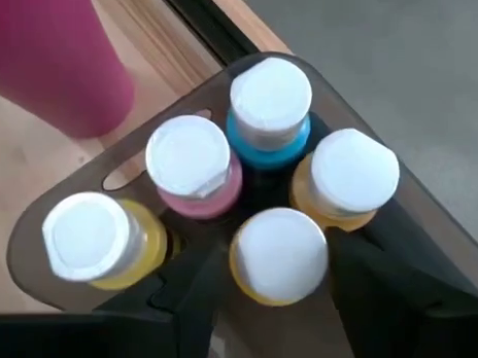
The distance from the camera to the grey tray at (427, 253) is 178 mm.
The width of the yellow bottle at (278, 257) is 29 mm.
Out of the red cup at (24, 59) and the yellow bottle at (278, 257), the one further from the camera is the red cup.
